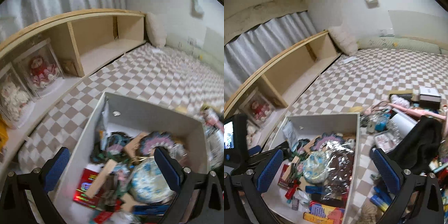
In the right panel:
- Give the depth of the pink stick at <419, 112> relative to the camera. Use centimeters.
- It's 24.6 centimeters away.
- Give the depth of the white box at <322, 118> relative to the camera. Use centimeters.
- It's 33.2 centimeters away.
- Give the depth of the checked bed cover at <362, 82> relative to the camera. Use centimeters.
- It's 56.5 centimeters away.
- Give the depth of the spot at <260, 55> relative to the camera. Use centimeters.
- It's 60.3 centimeters away.
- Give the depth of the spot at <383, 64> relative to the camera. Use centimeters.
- It's 64.6 centimeters away.
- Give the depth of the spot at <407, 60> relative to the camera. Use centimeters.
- It's 59.8 centimeters away.
